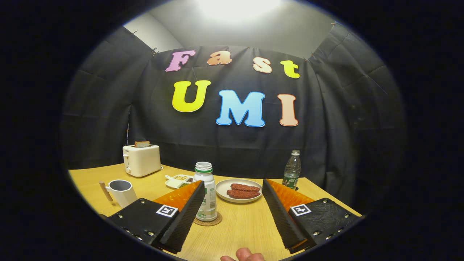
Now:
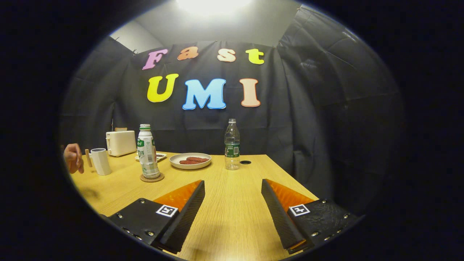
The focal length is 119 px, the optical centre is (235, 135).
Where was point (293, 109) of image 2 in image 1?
[329, 130]
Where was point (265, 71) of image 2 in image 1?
[302, 87]
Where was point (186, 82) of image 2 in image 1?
[220, 92]
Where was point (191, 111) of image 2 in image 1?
[226, 126]
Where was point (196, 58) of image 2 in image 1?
[229, 64]
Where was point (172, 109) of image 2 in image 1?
[202, 122]
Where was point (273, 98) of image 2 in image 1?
[309, 117]
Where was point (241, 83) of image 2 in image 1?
[280, 99]
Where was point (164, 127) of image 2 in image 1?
[193, 142]
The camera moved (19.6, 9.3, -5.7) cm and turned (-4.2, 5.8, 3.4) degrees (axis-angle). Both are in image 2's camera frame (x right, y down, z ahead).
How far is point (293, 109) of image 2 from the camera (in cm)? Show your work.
Same point in image 1: (329, 130)
Lens distortion: too large to triangulate
Depth ≈ 84.1 cm
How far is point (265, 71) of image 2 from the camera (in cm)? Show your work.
Same point in image 1: (302, 87)
Lens distortion: too large to triangulate
Depth ≈ 92.6 cm
